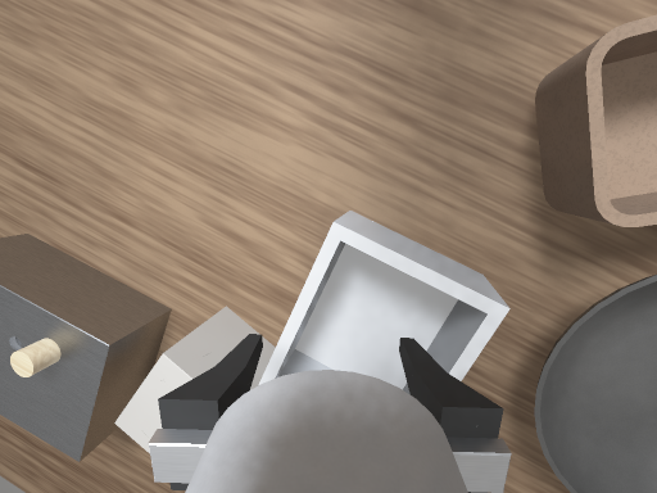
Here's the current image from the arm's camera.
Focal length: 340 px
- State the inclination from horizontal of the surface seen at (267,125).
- 0 degrees
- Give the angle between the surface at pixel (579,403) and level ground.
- 27 degrees
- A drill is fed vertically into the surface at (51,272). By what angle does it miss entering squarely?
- 90 degrees
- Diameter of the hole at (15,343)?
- 11 mm
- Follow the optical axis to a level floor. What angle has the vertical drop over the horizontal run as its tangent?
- 73 degrees
